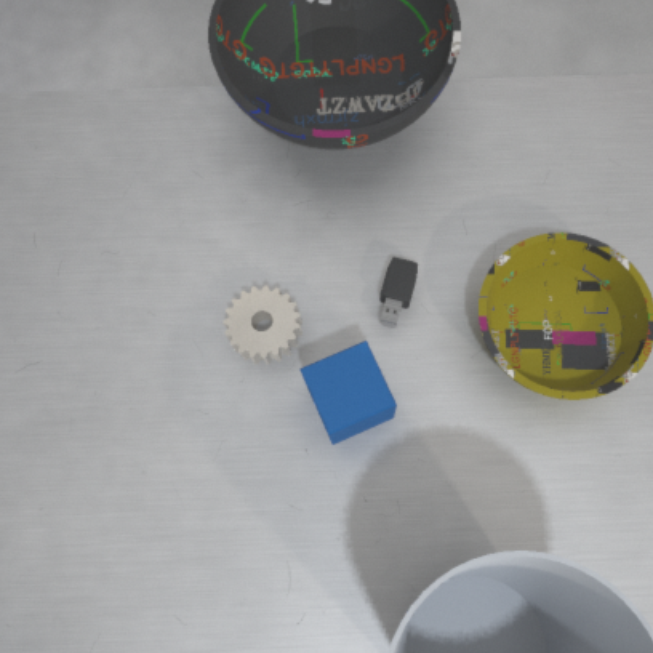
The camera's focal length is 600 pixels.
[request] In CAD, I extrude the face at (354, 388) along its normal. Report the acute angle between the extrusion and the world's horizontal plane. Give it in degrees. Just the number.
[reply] 90
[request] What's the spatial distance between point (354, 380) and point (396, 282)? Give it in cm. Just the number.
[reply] 6.0
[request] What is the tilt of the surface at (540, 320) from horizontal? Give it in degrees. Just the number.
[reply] 0
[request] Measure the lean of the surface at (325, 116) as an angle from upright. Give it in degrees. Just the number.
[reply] 90
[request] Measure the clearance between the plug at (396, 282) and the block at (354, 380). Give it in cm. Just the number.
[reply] 1.8
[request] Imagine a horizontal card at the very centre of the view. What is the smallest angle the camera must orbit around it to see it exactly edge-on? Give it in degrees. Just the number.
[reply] 70
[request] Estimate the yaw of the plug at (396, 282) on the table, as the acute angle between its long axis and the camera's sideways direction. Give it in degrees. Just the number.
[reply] 74
